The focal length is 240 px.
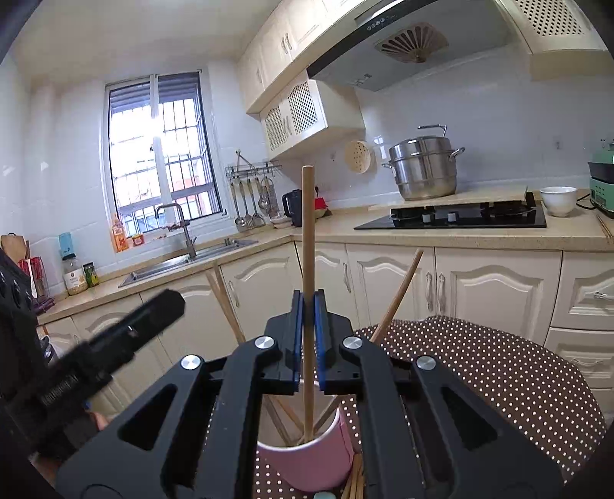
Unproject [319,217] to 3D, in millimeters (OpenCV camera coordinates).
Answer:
(83, -149, 1781)

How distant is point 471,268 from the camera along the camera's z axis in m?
0.552

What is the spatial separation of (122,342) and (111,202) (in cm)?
174.9

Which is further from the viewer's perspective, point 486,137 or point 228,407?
point 486,137

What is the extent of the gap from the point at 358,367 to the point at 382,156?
143.7 centimetres

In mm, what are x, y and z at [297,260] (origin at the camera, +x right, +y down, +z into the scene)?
(-61, 125, 1322)

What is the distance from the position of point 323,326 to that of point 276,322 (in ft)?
0.064

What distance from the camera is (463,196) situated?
691 mm

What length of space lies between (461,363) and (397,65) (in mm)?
1232

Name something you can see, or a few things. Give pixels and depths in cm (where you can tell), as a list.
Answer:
- dotted tablecloth [479,383]: 20.0 cm
- pink cup [307,465]

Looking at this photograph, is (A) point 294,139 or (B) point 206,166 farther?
(B) point 206,166

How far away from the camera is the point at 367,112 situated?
1300 mm

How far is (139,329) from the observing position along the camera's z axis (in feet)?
0.295

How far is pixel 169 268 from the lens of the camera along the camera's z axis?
42.11 inches

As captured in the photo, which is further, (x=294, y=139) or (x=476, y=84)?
(x=294, y=139)

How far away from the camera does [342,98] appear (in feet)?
4.094

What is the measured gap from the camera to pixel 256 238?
1.466 metres

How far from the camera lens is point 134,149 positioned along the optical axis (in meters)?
1.327
